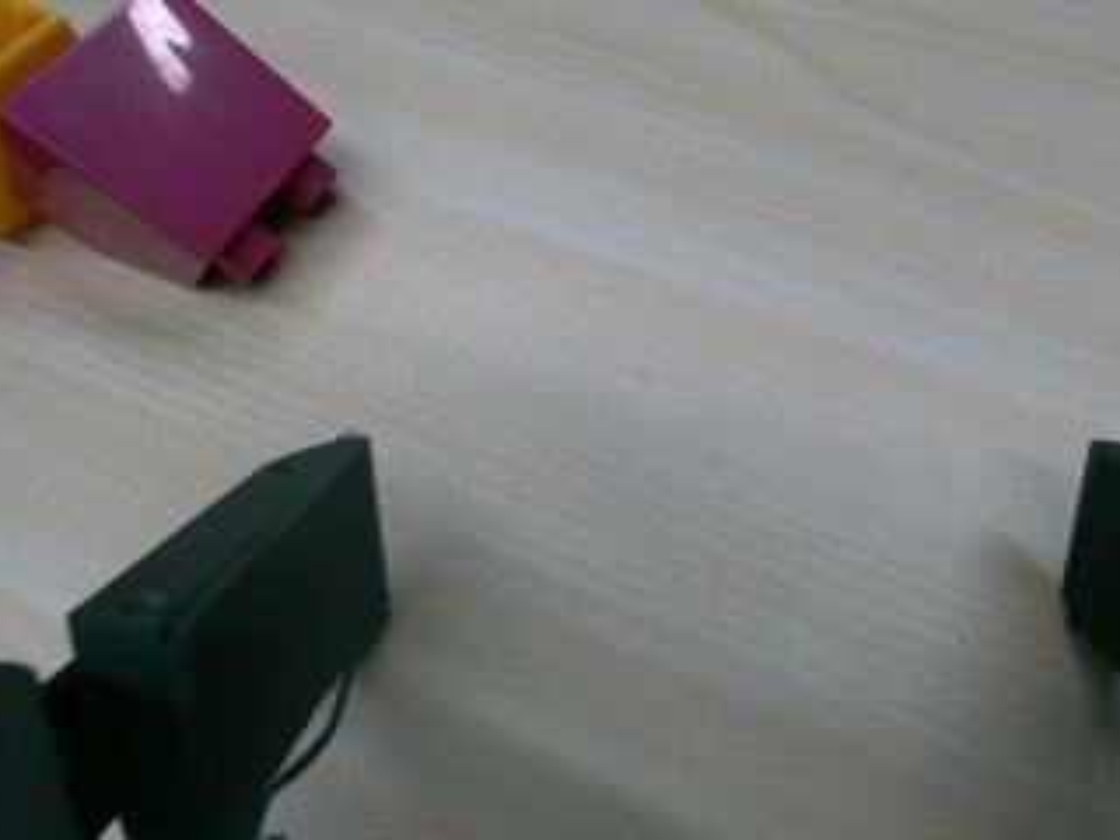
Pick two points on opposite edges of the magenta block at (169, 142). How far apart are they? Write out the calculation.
Real size ~ 4.0 cm
Endpoints: (87, 239), (249, 51)
Size in the image = sqrt((249 - 87)**2 + (239 - 51)**2) = 248 px
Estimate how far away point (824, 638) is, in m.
0.10
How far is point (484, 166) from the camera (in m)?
0.14
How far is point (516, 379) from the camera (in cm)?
11.6
